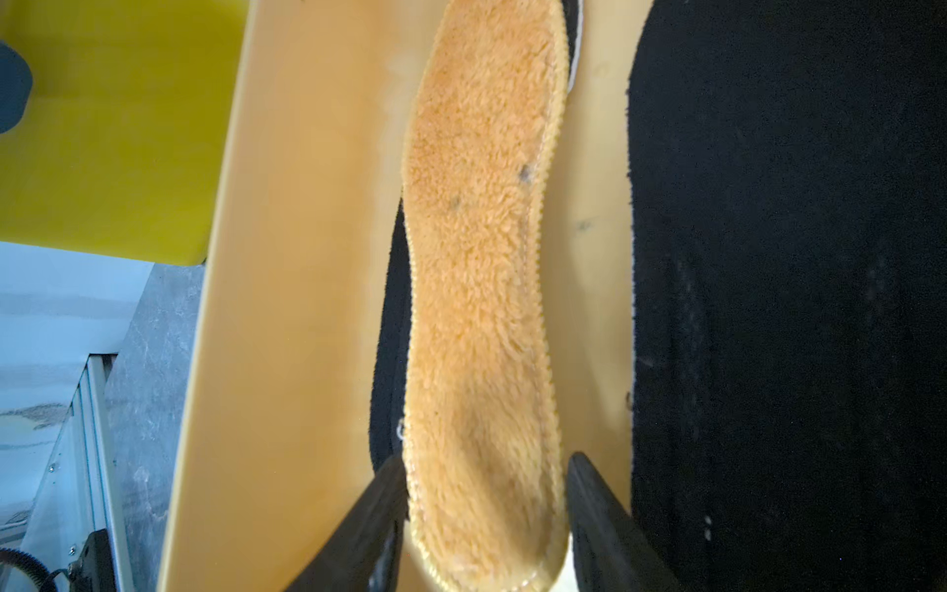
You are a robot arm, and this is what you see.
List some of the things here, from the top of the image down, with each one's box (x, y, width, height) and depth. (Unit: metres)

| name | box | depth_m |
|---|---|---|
| yellow plastic bin | [158, 0, 492, 592] | 0.128 |
| black insole | [628, 0, 319, 590] | 0.086 |

